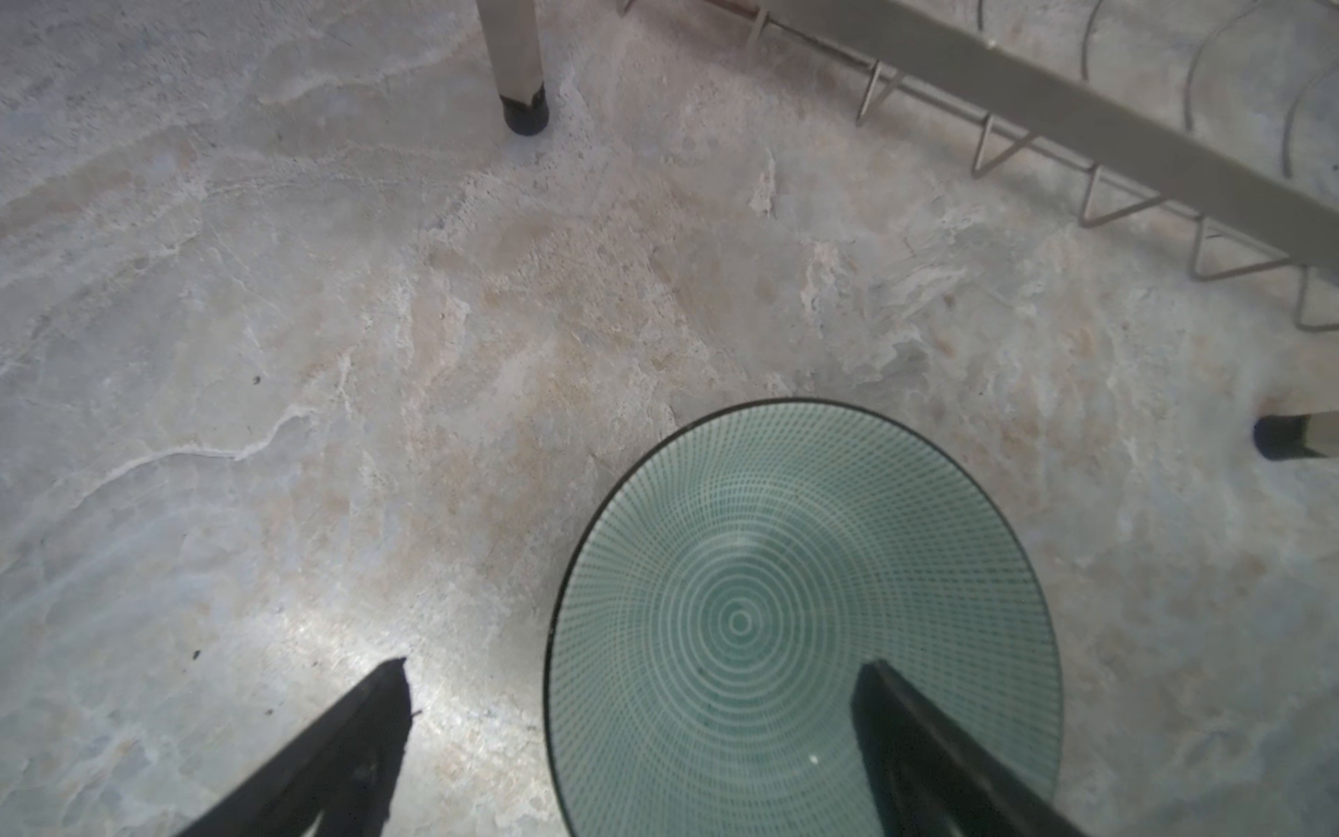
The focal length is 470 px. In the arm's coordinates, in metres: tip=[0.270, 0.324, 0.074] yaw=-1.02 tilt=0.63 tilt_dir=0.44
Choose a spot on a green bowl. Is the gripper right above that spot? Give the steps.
Green bowl: pixel (761, 565)
Spot straight below the gripper: (613, 615)
Offset right in the image ~ 0.046 m
Offset up in the image ~ 0.015 m
Image right, in the arm's axes = (cos(yaw), sin(yaw)) = (cos(-1.02), sin(-1.02)) = (0.523, -0.852)
Image up, in the arm's axes = (-sin(yaw), cos(yaw)) = (0.852, 0.523)
Move = offset right * image right + offset up * image up = 0.046 * (0.523, -0.852) + 0.015 * (0.852, 0.523) = (0.037, -0.031) m
Target = tip + move = (0.270, 0.324) + (0.037, -0.031) = (0.307, 0.293) m
Length of the move = sqrt(0.037**2 + (-0.031)**2) = 0.048 m
Lined up (within 0.02 m)? 0.048 >= 0.02, so no
